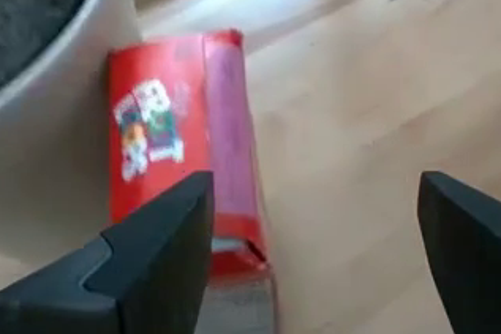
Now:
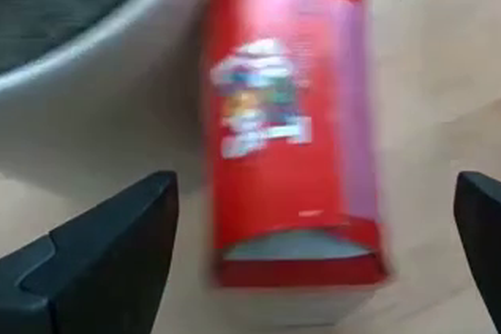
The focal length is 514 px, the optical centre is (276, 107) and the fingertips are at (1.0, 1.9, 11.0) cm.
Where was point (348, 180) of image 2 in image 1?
[223, 186]
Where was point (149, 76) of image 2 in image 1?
[65, 129]
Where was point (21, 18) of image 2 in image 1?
out of view
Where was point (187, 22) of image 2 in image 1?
[93, 78]
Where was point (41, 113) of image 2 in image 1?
out of view
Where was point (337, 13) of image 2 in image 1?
[213, 53]
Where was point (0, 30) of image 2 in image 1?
out of view
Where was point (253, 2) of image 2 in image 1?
[142, 53]
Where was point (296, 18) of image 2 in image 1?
[177, 61]
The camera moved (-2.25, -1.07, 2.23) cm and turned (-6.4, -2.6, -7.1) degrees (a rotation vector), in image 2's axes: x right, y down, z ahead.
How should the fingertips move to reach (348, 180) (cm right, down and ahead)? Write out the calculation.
Same point in image 1: (223, 186)
Lens distortion: small
Without the rotation = (223, 186) rotated by (6.4, 2.6, 7.1) degrees = (241, 122)
Parallax in x = 241 − 348 = -107 px
Pixels from centre = 241 − 276 = -35 px
Depth = (focal length × move right − pixels from centre × move ahead) / parallax = (514 × (-2.25) − (-35) × 2.23) / (-107) = (-1156.5 − (-78.05)) / (-107) = -1078.45 / (-107) = 10.1 cm
Right of the camera = (x − centre x) × depth / focal length = (348 − 276) × 10.1 / 514 = 1.4 cm
Down from the camera = (y − centre y) × depth / focal length = (180 − 107) × 10.1 / 514 = 1.4 cm
From the fingertips = (right, down, depth) − fingertips = (1.4, 1.4, 10.1) − (1.0, 1.9, 11.0) = (0.4, -0.5, -0.9) cm
If I closed now, would that point be between the fingertips? yes
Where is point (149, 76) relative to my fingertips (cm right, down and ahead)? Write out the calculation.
Same point in image 1: (65, 129)
Lens distortion: small
Without the rotation = (65, 129) rotated by (6.4, 2.6, 7.1) degrees = (93, 47)
Parallax in x = 93 − 149 = -56 px
Pixels from centre = 93 − 276 = -183 px
Depth = (focal length × move right − pixels from centre × move ahead) / parallax = (514 × (-2.25) − (-183) × 2.23) / (-56) = (-1156.5 − (-408.09)) / (-56) = -748.41 / (-56) = 13.4 cm
Right of the camera = (x − centre x) × depth / focal length = (149 − 276) × 13.4 / 514 = -3.3 cm
Down from the camera = (y − centre y) × depth / focal length = (76 − 107) × 13.4 / 514 = -0.8 cm
From the fingertips = (right, down, depth) − fingertips = (-3.3, -0.8, 13.4) − (1.0, 1.9, 11.0) = (-4.3, -2.7, 2.4) cm
If I closed now, would that point be between the fingertips? no
